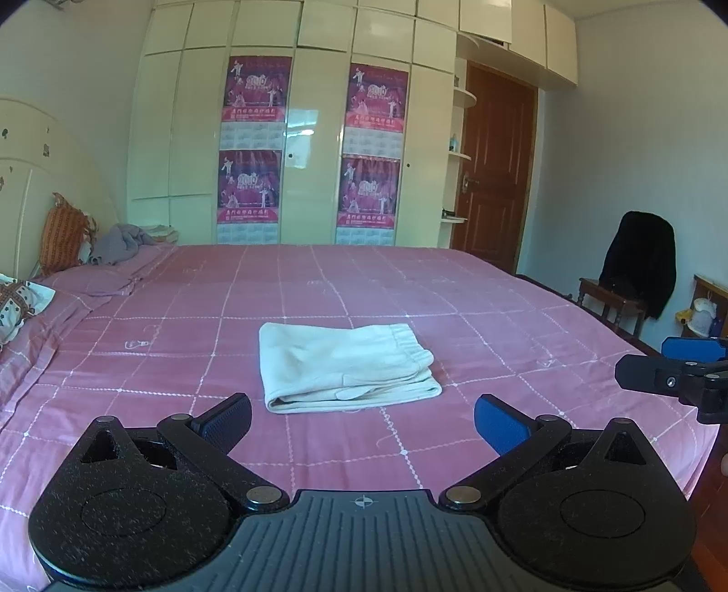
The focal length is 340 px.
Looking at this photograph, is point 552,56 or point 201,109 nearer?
point 201,109

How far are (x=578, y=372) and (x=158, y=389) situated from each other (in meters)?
0.973

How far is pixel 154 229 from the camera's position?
1.714 m

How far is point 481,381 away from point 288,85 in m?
1.911

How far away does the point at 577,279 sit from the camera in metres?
2.502

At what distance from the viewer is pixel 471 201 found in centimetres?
278.4

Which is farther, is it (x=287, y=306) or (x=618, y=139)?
(x=618, y=139)

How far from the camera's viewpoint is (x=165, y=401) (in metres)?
0.538

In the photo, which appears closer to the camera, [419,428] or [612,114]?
[419,428]

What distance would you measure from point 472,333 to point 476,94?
252.2cm

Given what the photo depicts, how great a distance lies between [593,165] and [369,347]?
273.5 cm

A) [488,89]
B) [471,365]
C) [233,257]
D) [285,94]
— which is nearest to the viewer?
[471,365]

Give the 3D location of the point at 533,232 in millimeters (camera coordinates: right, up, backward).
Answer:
(1649, 814, -2984)

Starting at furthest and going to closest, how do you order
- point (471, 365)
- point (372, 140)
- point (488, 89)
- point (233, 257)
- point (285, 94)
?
point (488, 89) → point (372, 140) → point (285, 94) → point (233, 257) → point (471, 365)

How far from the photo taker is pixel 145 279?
102.1 cm

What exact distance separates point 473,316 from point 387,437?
601 mm

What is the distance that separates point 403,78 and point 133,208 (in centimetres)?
189.1

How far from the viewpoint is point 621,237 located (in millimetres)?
1905

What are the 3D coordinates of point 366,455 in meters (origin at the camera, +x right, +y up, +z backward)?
(0.003, -0.213, -0.488)

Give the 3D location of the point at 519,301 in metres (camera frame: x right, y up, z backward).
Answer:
(0.564, 0.052, -1.154)

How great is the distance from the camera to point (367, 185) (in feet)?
6.785

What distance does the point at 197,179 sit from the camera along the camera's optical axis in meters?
1.729

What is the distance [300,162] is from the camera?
1.883 metres
